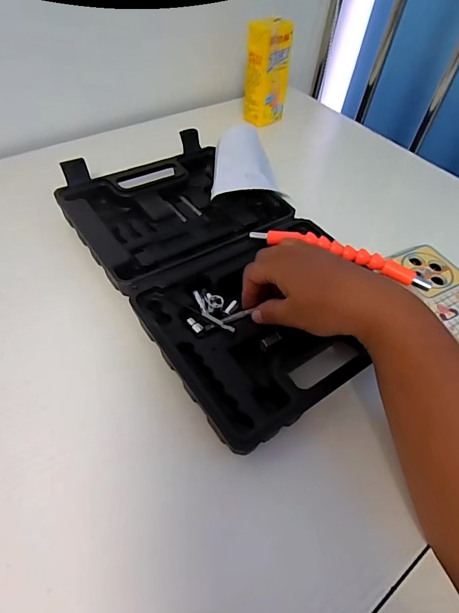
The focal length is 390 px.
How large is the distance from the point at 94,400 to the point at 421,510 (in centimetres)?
24.4

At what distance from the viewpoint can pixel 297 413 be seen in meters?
0.28

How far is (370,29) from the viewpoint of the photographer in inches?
29.39

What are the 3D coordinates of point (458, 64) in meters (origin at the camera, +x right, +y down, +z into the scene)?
(0.347, -0.367, 0.587)

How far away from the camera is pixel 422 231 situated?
0.66m

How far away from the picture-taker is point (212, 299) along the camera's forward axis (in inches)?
13.80

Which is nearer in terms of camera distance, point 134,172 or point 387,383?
point 387,383

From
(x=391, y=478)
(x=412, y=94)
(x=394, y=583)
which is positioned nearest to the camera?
(x=394, y=583)

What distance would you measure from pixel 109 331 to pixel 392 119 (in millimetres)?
709

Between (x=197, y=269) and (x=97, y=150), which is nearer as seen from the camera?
(x=197, y=269)

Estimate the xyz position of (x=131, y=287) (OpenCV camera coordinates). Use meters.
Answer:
(-0.084, -0.017, 0.334)

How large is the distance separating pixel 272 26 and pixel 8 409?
1.821 ft

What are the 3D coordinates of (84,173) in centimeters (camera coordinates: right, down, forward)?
(-16.0, -14.7, 42.6)

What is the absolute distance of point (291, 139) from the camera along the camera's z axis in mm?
820

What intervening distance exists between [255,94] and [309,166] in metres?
0.27

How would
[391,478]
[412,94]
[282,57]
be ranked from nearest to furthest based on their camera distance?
[391,478] → [282,57] → [412,94]

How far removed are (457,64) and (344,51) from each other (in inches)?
11.64

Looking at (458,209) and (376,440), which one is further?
(458,209)

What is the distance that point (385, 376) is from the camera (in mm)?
258

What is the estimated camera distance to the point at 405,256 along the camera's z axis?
408mm

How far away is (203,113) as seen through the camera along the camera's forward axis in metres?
0.71

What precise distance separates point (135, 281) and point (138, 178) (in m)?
0.17

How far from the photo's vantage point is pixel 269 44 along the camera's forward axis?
1.739ft
